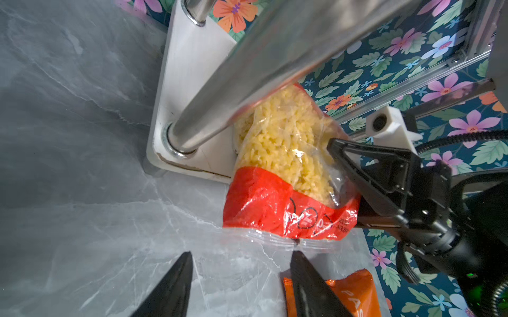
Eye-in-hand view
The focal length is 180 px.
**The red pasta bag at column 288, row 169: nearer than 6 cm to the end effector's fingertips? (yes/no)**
no

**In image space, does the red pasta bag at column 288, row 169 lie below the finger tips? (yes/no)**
no

